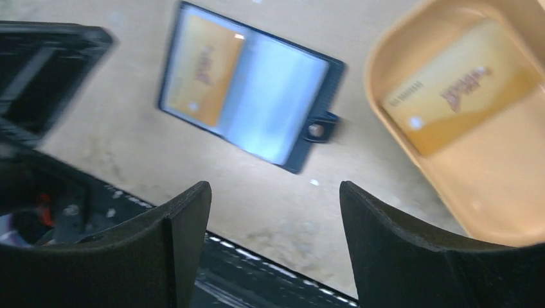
For the tan credit card located at 479,77, the width is 2.2 inches.
Seen from the camera, the tan credit card located at 479,77 lies at a depth of 7.4 inches.
